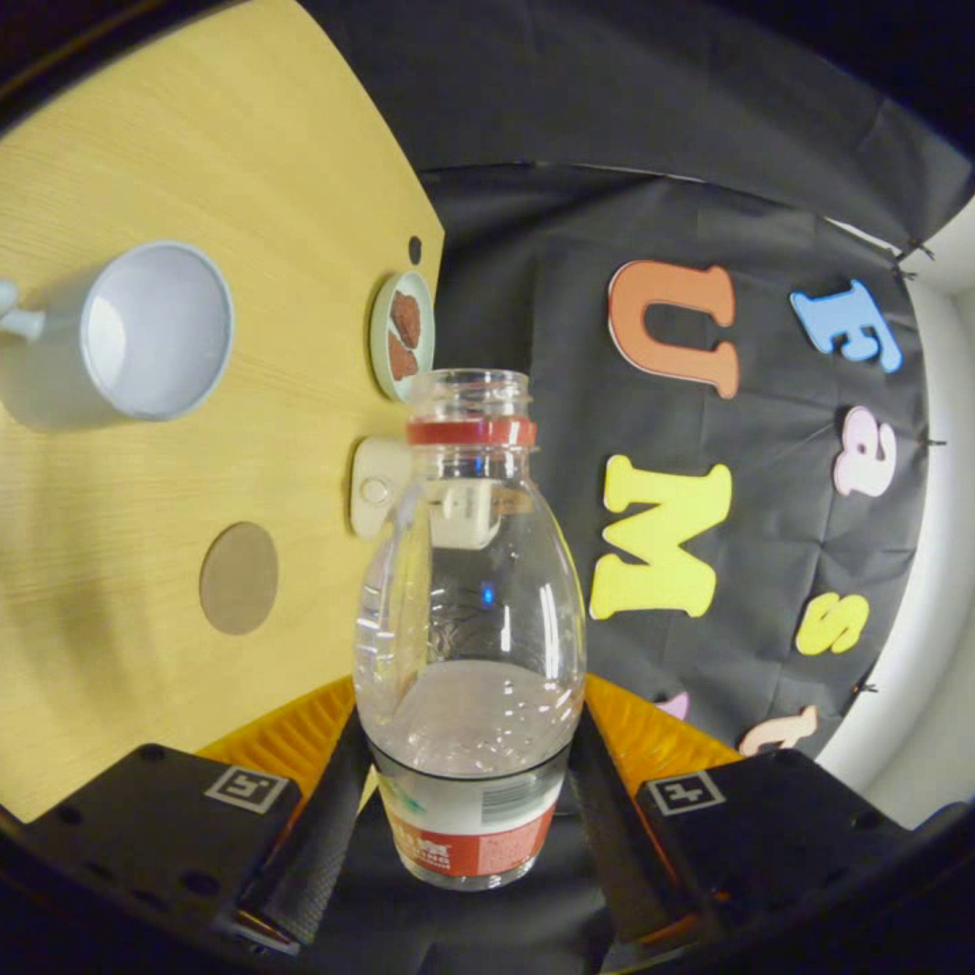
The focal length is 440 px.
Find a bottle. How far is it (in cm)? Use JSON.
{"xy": [470, 637], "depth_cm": 9.5}
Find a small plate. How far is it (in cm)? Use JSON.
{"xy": [402, 335], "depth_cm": 57.6}
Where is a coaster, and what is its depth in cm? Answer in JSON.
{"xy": [239, 578], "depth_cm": 33.0}
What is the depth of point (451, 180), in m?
0.719
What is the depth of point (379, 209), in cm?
45.1
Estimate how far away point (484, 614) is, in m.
0.096
